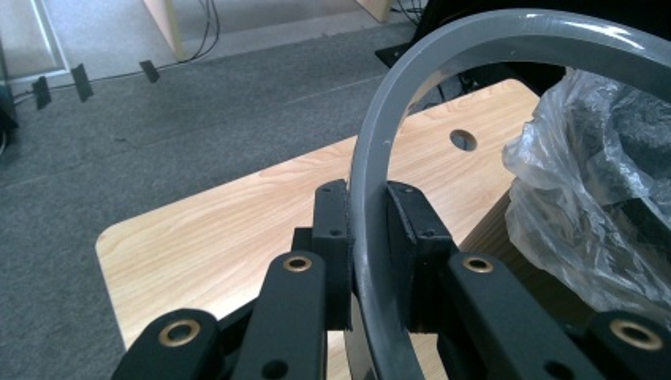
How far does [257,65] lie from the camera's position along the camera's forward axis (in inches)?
63.48

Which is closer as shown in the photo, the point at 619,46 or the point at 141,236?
the point at 619,46

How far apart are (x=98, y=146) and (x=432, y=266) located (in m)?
1.45

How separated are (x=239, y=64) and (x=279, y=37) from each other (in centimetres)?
30.9

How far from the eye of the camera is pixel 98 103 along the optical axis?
1.33m

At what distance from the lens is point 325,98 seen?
5.111 ft

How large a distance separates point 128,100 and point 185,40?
45.8cm

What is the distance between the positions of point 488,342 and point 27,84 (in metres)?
1.80

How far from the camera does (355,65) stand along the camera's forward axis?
1736 millimetres

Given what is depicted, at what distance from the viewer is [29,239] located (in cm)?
100.0

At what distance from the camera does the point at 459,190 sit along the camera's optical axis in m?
0.52

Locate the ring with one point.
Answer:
[372, 197]

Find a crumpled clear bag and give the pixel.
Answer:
(591,206)

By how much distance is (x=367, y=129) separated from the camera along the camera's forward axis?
0.11 meters

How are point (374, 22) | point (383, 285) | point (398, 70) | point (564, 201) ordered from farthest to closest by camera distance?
point (374, 22), point (564, 201), point (398, 70), point (383, 285)

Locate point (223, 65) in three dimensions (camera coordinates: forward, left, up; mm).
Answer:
(1574, 512, 571)

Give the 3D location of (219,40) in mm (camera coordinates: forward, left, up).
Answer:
(1671, 567, 731)

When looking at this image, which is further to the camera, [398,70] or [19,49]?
[19,49]

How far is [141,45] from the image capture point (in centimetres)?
155.9
